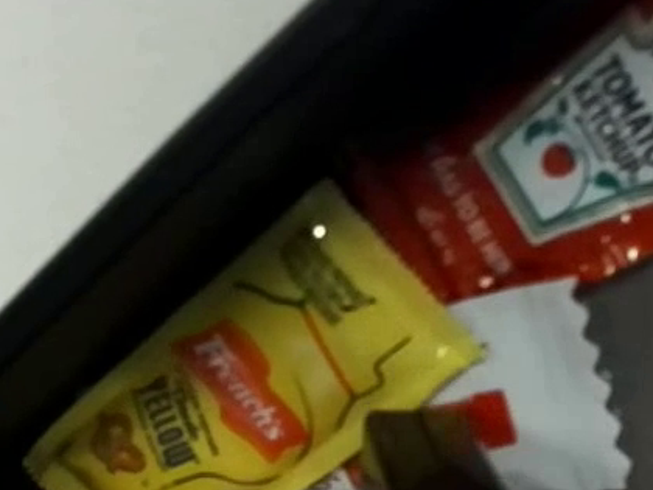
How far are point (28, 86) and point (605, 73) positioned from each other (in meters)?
0.094

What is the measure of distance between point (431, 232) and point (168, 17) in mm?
55

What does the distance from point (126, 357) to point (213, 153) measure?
6.4 cm

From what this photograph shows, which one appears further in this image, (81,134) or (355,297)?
(81,134)

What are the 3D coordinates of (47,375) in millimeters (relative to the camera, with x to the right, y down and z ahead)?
(-41, 19, 162)

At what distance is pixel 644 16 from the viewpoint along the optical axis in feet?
0.536

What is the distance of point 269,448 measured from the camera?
7.27 inches

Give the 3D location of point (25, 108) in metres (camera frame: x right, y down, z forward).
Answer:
(-0.052, -0.024, 0.196)

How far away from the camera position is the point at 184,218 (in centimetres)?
14.3

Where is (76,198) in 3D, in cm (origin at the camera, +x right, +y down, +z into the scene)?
(-4.4, -0.8, 19.8)

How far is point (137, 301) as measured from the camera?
16.1 cm

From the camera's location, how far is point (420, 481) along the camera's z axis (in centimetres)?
14.4

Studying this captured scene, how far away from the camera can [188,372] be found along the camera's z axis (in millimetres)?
186

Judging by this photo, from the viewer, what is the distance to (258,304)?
180 mm

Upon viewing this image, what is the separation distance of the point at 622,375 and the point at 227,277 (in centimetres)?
6.4

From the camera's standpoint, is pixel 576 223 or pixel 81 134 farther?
pixel 81 134

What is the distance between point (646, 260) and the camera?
17.8 cm

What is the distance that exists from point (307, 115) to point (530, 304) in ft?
0.169

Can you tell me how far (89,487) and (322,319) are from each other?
2.12 inches

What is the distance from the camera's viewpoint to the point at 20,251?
203 mm
